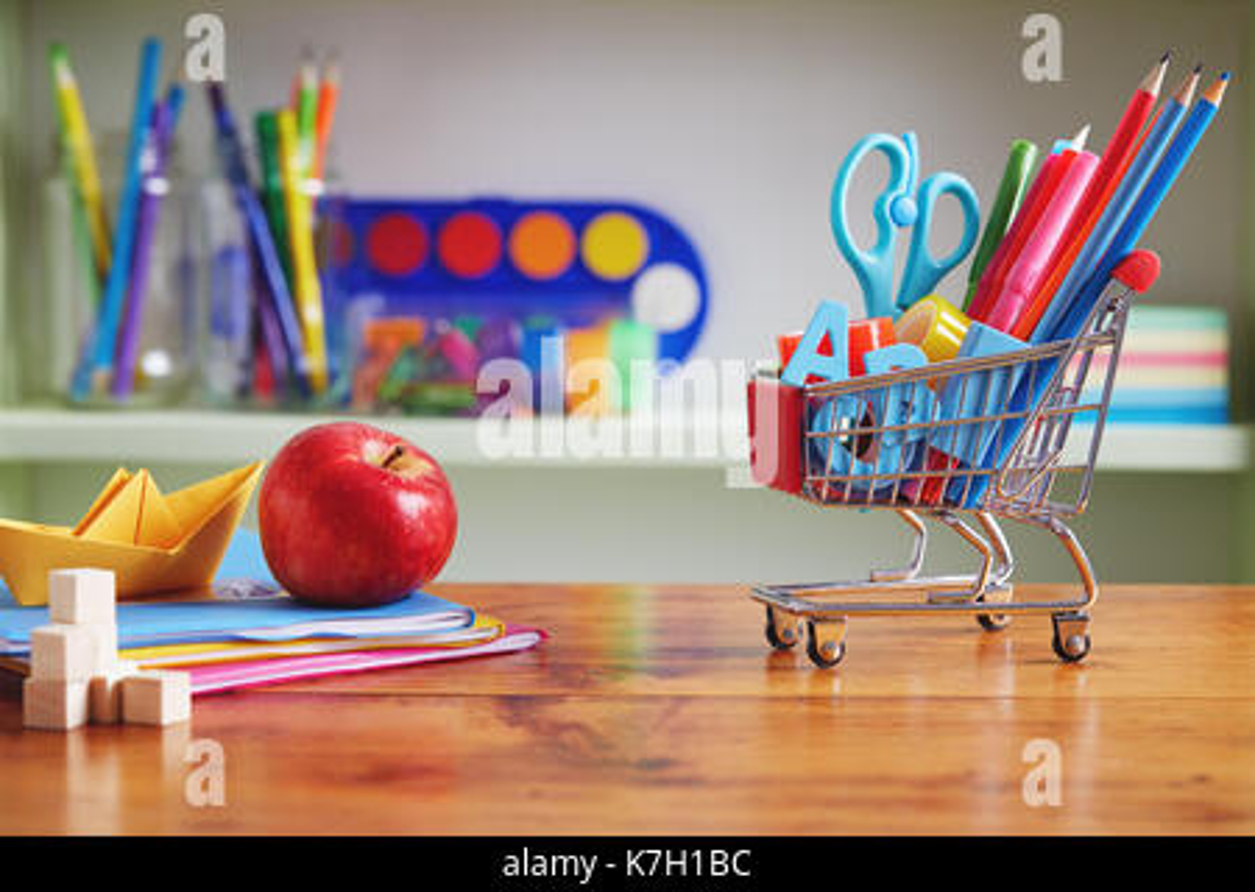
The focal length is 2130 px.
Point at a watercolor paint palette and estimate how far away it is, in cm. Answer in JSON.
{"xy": [517, 263], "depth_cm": 105.0}
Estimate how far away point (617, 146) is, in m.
1.071
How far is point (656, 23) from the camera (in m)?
1.066
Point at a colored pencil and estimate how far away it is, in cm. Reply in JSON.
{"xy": [124, 221], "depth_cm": 100.7}
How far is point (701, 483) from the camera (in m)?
1.076
